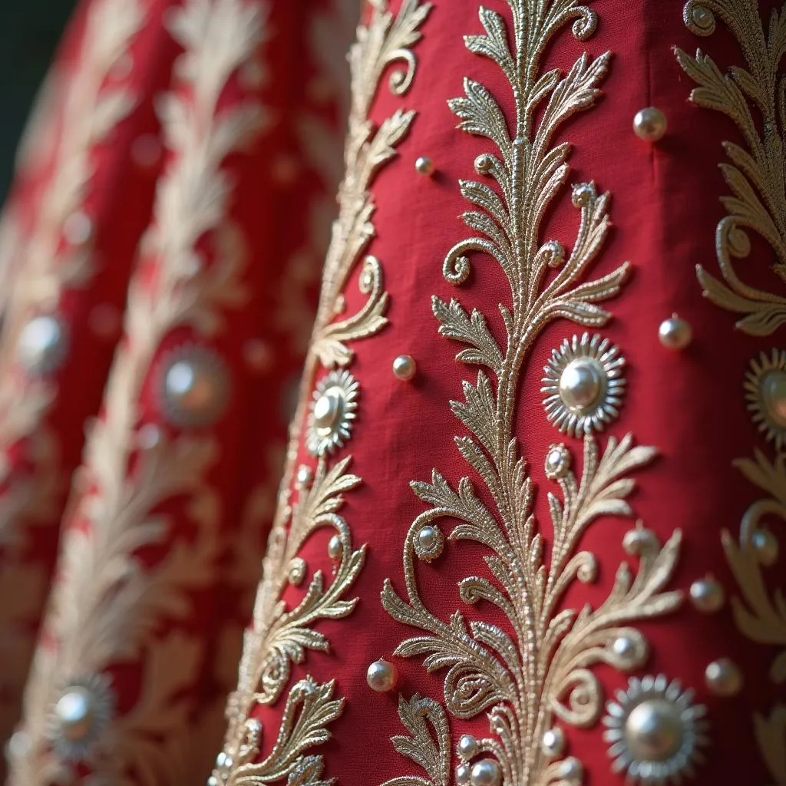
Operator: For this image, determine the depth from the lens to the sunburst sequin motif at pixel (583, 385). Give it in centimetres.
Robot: Somewhere near 25.7 cm.
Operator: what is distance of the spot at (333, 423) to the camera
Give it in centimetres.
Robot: About 28.8 cm.
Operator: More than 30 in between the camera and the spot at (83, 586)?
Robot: no
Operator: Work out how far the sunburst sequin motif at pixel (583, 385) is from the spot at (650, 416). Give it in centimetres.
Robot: They're about 1.4 cm apart.
